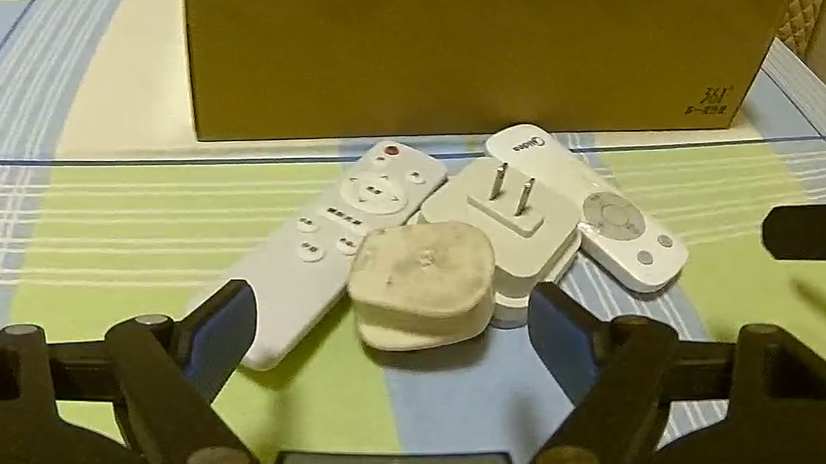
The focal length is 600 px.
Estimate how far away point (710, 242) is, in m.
0.283
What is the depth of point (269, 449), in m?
0.179
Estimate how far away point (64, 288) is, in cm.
21.3
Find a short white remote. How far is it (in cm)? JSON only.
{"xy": [601, 213], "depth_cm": 27.0}
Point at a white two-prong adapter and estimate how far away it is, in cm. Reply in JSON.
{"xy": [505, 222], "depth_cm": 23.7}
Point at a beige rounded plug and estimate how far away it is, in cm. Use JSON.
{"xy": [421, 281], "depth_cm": 19.8}
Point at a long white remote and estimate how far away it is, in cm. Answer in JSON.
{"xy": [328, 245], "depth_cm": 23.1}
